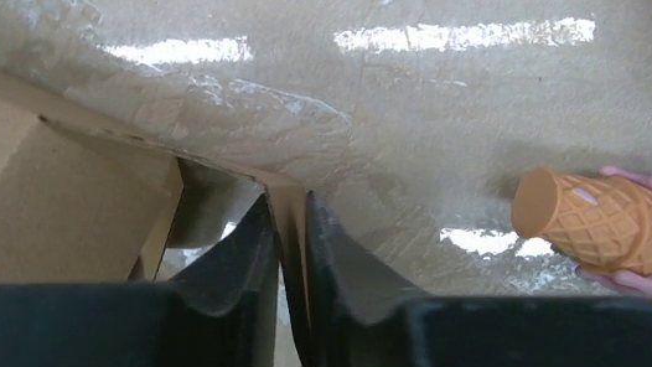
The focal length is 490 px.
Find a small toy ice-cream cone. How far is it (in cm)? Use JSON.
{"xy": [604, 221], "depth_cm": 14.0}
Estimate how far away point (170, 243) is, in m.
0.212
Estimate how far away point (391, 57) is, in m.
0.187
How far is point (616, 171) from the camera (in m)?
0.161
